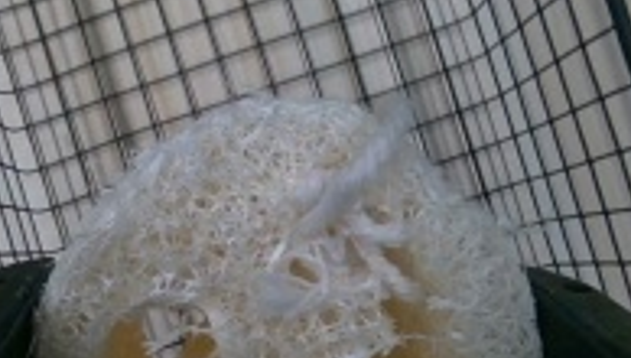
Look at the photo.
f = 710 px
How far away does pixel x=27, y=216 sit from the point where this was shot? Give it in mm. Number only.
214
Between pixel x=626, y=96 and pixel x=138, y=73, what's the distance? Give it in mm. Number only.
148
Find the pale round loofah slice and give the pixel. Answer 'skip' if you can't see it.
x=291, y=336
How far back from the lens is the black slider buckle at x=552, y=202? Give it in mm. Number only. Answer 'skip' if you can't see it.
skip
